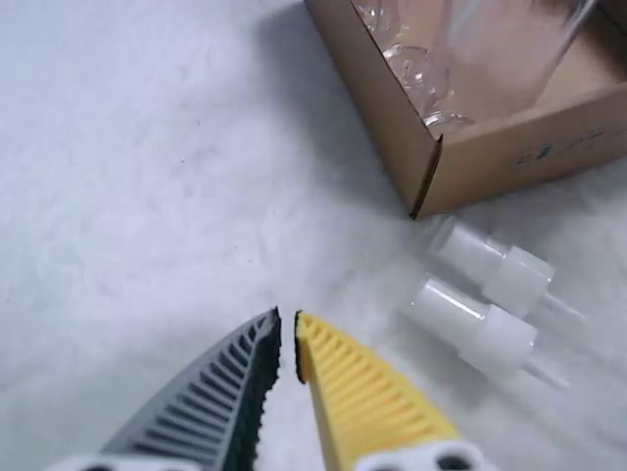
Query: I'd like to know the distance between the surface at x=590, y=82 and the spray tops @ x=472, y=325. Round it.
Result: 0.14 m
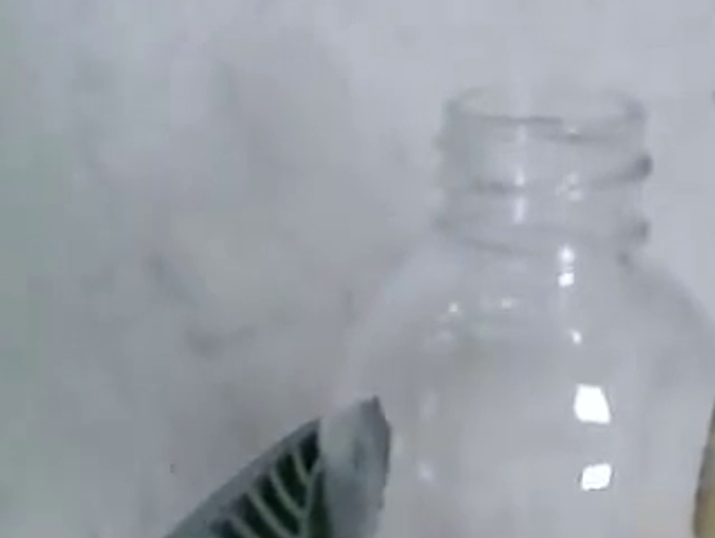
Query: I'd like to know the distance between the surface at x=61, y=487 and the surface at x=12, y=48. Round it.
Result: 0.08 m
